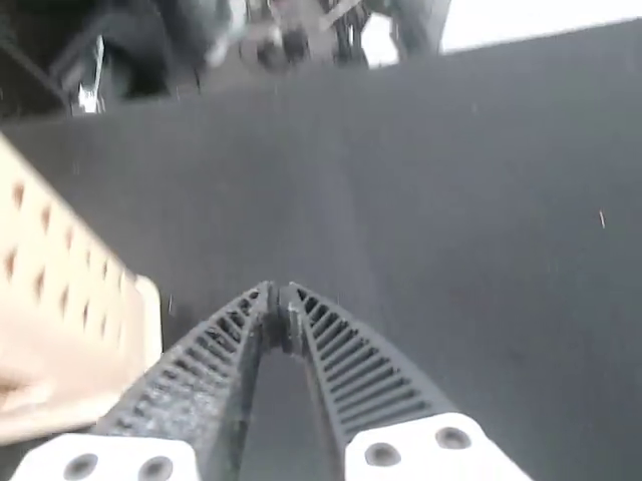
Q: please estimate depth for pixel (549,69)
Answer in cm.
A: 34.4 centimetres or so.
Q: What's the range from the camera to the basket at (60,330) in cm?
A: It's about 16.9 centimetres away.
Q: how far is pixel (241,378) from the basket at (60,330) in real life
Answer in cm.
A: Approximately 10.5 centimetres.
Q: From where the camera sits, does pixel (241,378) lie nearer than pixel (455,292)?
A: yes
